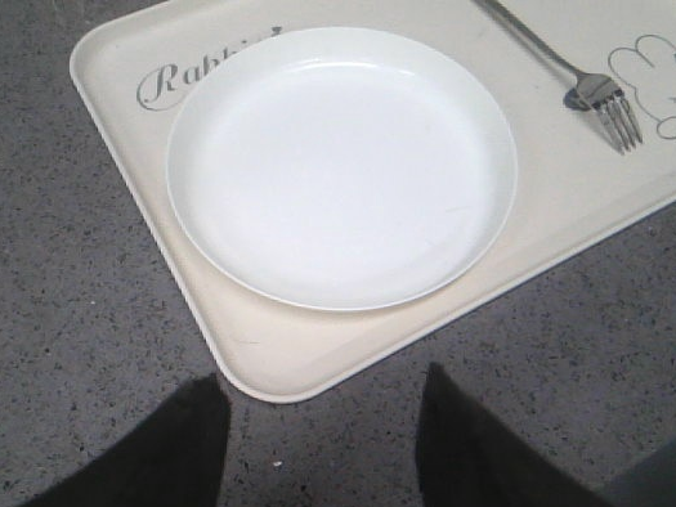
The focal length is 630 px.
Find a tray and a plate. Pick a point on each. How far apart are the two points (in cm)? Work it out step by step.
Tray: pixel (581, 192), depth ≈ 34.7 cm
Plate: pixel (343, 157), depth ≈ 35.5 cm
Offset across the image ≈ 13.2 cm
Depth offset = 35.5 − 34.7 = 0.8 cm
Distance = √(offset across the image² + depth offset²) = √(13.2² + 0.8²) = 13.2 cm
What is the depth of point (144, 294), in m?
0.319
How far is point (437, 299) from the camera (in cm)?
31.7
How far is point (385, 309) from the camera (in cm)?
31.5
